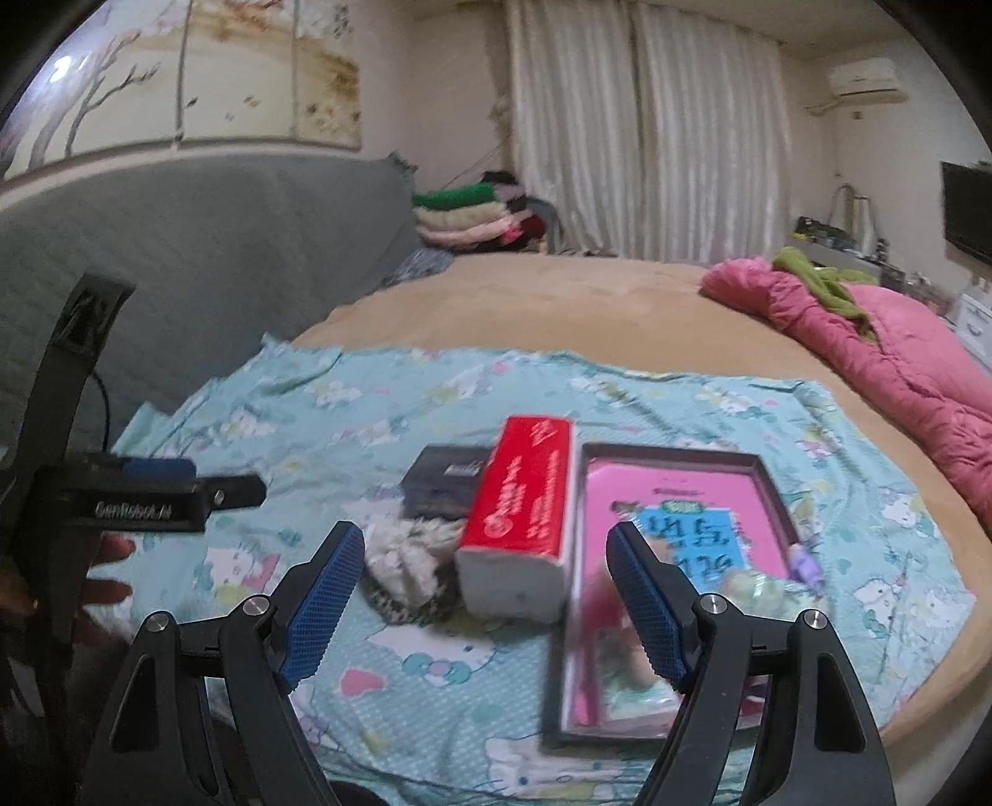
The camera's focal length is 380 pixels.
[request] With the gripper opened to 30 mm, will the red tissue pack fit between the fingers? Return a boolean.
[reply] false
